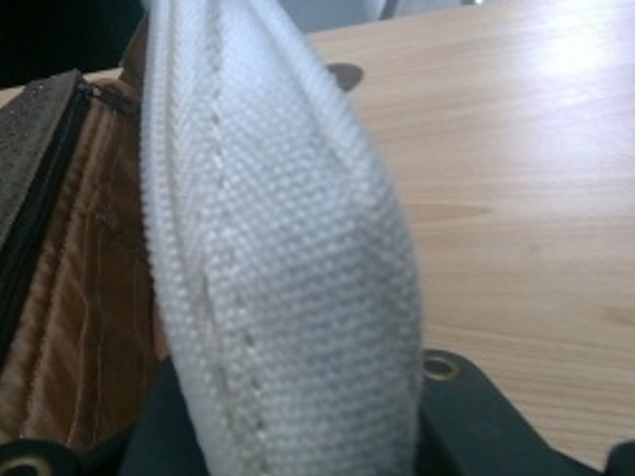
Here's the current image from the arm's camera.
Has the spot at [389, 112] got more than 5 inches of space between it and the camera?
yes

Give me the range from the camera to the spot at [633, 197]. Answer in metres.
roughly 0.223 metres

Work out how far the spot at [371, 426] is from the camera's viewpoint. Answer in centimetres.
roughly 6.3 centimetres

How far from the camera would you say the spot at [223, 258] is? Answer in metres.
roughly 0.063 metres

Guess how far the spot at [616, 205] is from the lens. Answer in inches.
roughly 8.7 inches

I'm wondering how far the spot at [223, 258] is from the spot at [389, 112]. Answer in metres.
roughly 0.263 metres

